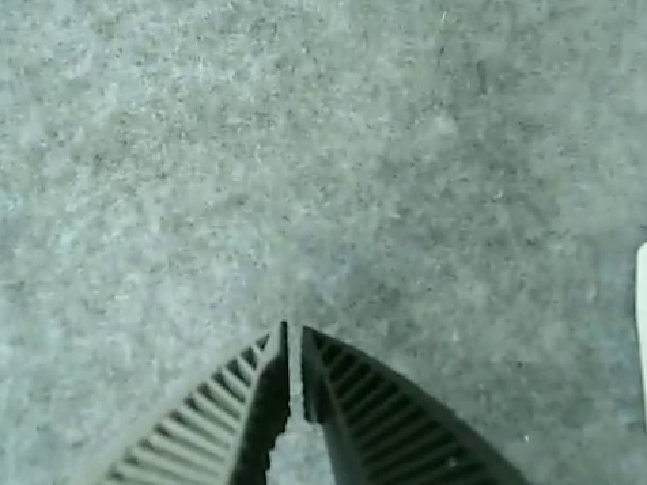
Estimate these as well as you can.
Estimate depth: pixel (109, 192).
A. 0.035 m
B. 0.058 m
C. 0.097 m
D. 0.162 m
D
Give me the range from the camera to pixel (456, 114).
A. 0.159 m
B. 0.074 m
A
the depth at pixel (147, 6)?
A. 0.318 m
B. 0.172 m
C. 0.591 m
B
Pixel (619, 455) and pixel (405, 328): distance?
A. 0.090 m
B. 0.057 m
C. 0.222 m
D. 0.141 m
B
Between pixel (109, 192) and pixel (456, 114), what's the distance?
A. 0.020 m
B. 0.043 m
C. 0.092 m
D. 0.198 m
C
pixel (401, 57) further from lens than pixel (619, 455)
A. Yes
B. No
A
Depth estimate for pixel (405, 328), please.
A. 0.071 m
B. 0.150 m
B
